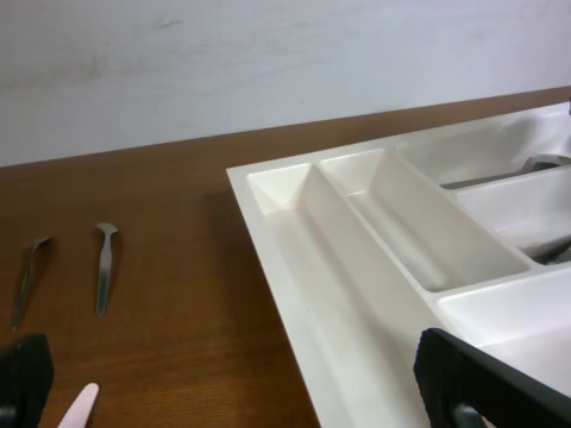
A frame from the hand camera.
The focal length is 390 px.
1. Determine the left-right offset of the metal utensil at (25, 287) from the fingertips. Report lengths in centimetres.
Roughly 20.4 centimetres to the left for the metal utensil at (25, 287).
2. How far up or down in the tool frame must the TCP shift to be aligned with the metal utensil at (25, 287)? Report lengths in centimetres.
The up/down offset of the metal utensil at (25, 287) from the tool axis, in the tool frame, is 15.3 centimetres down.
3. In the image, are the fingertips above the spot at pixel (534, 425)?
Yes.
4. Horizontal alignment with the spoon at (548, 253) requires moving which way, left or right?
Right for the spoon at (548, 253).
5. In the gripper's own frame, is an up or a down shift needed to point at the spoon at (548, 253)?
To aim directly at the spoon at (548, 253), the end effector must shift, in its own frame, down.
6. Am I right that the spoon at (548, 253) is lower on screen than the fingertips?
No.
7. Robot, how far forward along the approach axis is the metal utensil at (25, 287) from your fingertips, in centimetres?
23.0 centimetres more.
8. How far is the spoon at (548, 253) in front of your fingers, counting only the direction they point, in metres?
0.205 metres or so.
